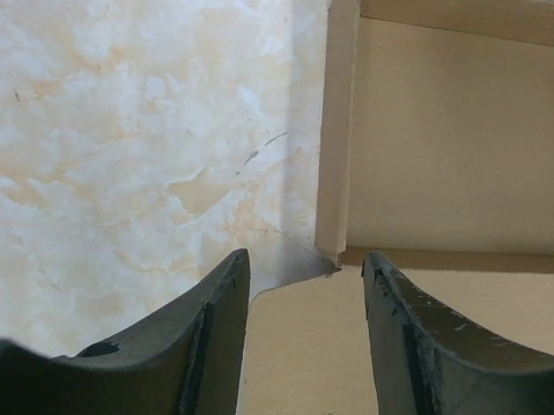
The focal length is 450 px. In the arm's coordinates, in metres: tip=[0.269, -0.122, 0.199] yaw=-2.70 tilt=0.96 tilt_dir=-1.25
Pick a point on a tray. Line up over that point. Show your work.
Tray: pixel (477, 135)
Where the gripper would land: (270, 251)
Error right in the image ≈ 0.166 m
Error up in the image ≈ 0.092 m
Image right, in the arm's axes = (cos(yaw), sin(yaw)) = (cos(-2.70), sin(-2.70)) = (-0.904, -0.427)
Image up, in the arm's axes = (-sin(yaw), cos(yaw)) = (0.427, -0.904)
Move = error right × image right + error up × image up = 0.166 × (-0.904, -0.427) + 0.092 × (0.427, -0.904) = (-0.111, -0.154) m
New position = tip + move = (0.269, -0.122) + (-0.111, -0.154) = (0.158, -0.276) m
Length of the move = √((-0.111)² + (-0.154)²) = 0.190 m
Lined up before the move (within 0.02 m)? 0.190 ≥ 0.02, so no
